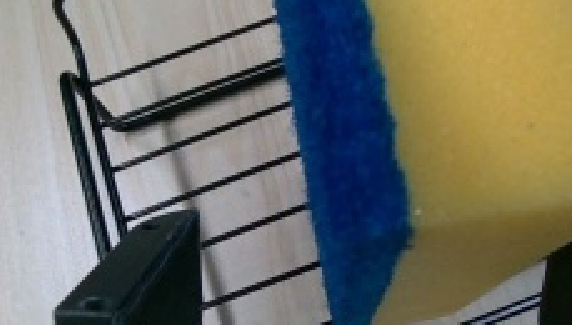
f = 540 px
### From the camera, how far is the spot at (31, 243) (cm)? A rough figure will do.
21

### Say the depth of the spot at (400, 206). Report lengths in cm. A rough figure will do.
5

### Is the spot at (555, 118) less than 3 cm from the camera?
No

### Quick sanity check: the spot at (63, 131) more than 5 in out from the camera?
Yes

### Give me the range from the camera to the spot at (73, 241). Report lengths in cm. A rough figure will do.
21

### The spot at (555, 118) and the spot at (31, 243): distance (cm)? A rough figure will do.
21

